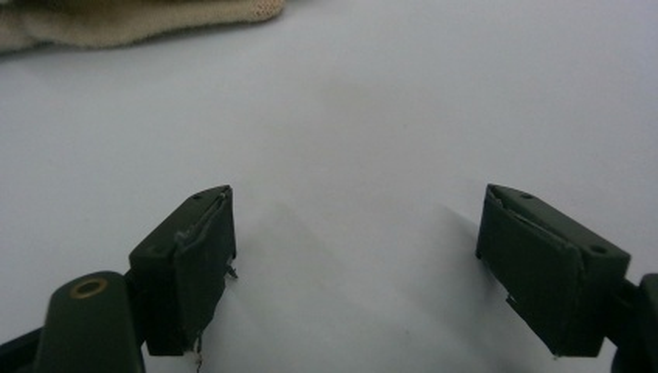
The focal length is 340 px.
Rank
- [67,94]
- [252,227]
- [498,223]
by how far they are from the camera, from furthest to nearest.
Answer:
[67,94] → [252,227] → [498,223]

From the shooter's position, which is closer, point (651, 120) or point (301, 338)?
point (301, 338)

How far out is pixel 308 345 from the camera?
0.095 metres

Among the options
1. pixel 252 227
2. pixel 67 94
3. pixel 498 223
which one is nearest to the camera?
pixel 498 223

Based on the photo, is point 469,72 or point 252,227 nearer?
point 252,227

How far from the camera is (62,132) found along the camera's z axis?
13.0cm

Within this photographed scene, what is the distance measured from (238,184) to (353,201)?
0.133ft

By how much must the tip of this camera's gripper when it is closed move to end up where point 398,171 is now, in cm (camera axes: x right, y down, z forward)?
(1.6, -1.2, 0.8)

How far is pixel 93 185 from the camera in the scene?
119 mm

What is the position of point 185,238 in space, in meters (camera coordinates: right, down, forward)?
(-0.027, 0.010, 0.064)

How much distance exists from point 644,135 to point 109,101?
21.0 centimetres

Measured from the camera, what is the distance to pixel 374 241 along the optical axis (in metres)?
0.108

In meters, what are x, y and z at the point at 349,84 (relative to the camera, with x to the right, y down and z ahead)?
(0.009, -0.042, 0.140)

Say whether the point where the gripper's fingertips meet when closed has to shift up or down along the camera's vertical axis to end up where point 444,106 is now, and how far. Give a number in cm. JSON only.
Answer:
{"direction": "up", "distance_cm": 3.8}

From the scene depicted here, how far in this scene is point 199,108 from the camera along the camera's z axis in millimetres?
135

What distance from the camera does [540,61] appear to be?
146 mm

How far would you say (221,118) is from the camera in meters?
0.132

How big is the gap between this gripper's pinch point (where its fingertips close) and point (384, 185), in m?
0.014

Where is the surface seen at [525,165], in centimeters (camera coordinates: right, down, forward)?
(7.1, -0.7, 12.1)

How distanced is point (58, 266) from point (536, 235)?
0.134 meters

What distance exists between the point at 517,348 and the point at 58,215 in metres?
0.151

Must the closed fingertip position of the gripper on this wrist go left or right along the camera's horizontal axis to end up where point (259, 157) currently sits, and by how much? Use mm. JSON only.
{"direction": "left", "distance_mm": 34}

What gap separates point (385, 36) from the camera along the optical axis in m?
0.154

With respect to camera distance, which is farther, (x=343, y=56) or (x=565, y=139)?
(x=343, y=56)

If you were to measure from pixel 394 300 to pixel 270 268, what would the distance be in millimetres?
39

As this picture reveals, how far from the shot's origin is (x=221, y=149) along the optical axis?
0.412 ft

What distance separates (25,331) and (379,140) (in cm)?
12.5
